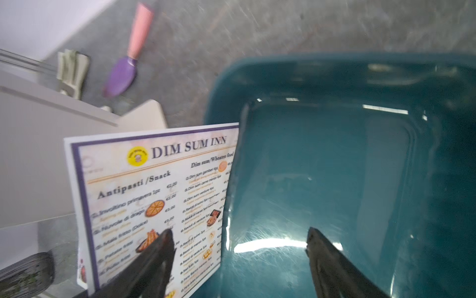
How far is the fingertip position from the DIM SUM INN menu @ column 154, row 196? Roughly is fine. 3 inches
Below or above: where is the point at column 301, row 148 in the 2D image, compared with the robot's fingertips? above
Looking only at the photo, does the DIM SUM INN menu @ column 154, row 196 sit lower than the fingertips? no
